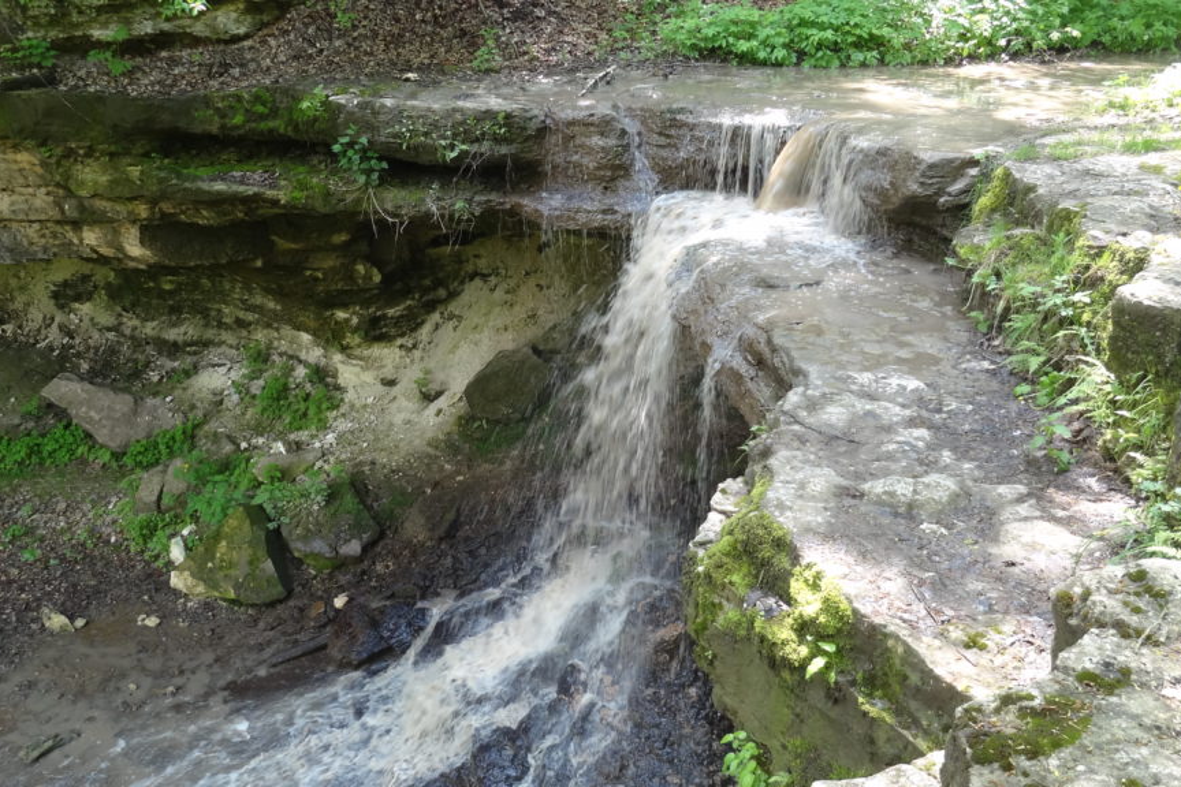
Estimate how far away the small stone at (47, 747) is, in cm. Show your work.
Opposite edges: (25, 762), (72, 733)
Actual size ≈ 38.6 cm
Apparent size = √((72 - 25)² + (762 - 733)²) = 55 px
Focal length ≈ 880 px
Distance from the camera = focal length × actual size / apparent size = 880 × 38.6 / 55 = 617.6 cm
